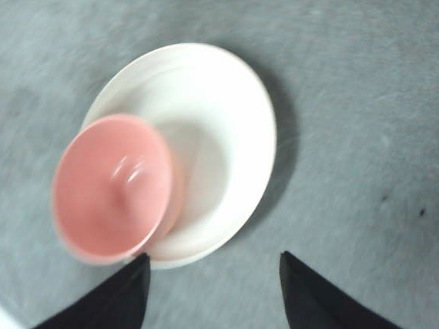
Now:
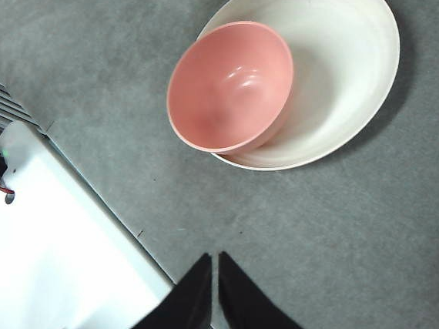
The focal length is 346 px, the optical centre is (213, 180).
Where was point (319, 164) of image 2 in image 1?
[229, 244]
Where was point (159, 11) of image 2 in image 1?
[45, 101]
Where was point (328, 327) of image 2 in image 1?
out of view
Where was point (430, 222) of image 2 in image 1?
[345, 290]
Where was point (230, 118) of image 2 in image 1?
[133, 207]
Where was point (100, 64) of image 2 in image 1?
out of view
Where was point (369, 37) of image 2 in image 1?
[246, 106]
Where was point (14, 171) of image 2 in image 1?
out of view
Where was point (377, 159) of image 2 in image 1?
[281, 229]
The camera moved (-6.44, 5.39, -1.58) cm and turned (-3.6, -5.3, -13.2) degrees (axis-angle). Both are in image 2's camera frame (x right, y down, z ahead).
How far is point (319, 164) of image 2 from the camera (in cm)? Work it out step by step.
In image 1: (229, 244)
Lens distortion: small
With the camera's turn undone = (229, 244) rotated by (3.6, 5.3, 13.2) degrees = (248, 228)
Shift in x = 248 - 319 = -71 px
Pixels from centre = 248 - 213 = 35 px
Depth = (focal length * move right - pixels from centre * move ahead) / shift = (346 * (-6.44) - 35 * (-1.58)) / (-71) = (-2228.24 - (-55.3)) / (-71) = -2172.94 / (-71) = 30.6 cm
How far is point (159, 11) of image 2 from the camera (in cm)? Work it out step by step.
In image 1: (45, 101)
Lens distortion: small
With the camera's turn undone = (45, 101) rotated by (3.6, 5.3, 13.2) degrees = (104, 49)
Shift in x = 104 - 159 = -55 px
Pixels from centre = 104 - 213 = -109 px
Depth = (focal length * move right - pixels from centre * move ahead) / shift = (346 * (-6.44) - (-109) * (-1.58)) / (-55) = (-2228.24 - 172.22) / (-55) = -2400.46 / (-55) = 43.6 cm
